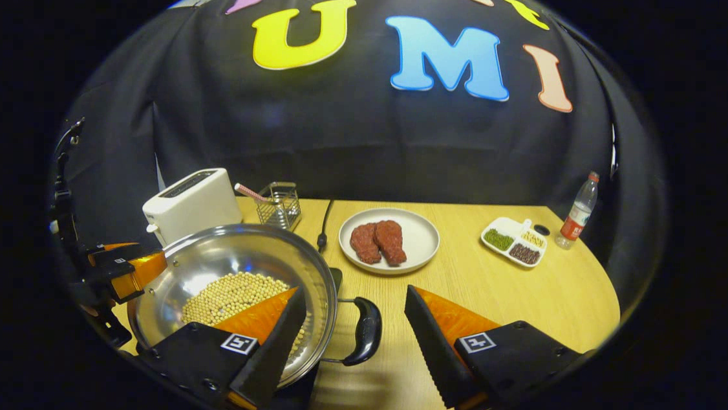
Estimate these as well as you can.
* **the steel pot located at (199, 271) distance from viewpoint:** 224 mm.
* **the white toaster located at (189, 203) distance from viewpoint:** 287 mm.
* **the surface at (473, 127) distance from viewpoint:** 498 mm.
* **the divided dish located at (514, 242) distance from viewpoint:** 380 mm.
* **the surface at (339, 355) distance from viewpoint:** 206 mm.
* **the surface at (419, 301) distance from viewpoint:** 117 mm.
